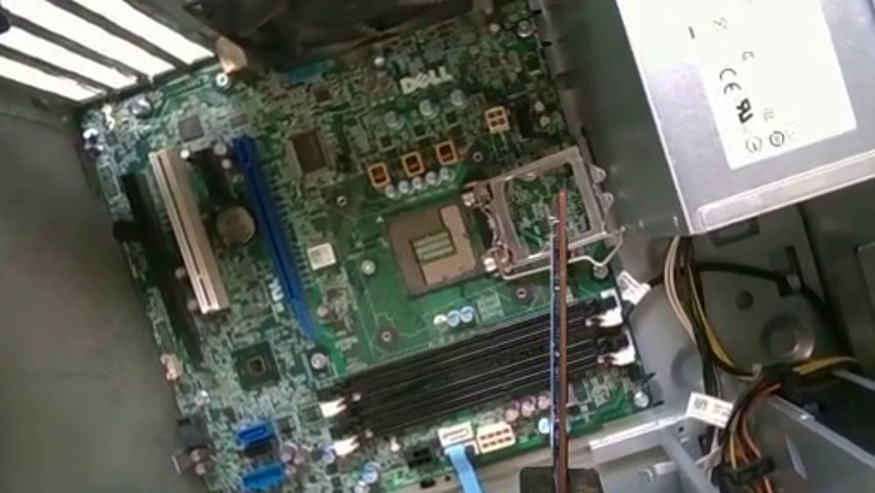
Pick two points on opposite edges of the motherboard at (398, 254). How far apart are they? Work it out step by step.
True size ~ 24.9 cm
Edge pixels: (152, 325), (606, 195)
Size in pixels = sqrt((606 - 152)**2 + (325 - 195)**2) = 472 px
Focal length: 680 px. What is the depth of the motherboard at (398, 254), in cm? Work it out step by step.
Distance = focal length * true size / size in pixels = 680 * 24.9 / 472 = 35.9 cm
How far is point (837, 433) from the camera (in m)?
0.26
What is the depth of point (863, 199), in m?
0.28
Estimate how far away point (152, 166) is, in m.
0.35
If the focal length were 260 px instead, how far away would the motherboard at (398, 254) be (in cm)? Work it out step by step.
Distance = focal length * true size / size in pixels = 260 * 24.9 / 472 = 13.7 cm
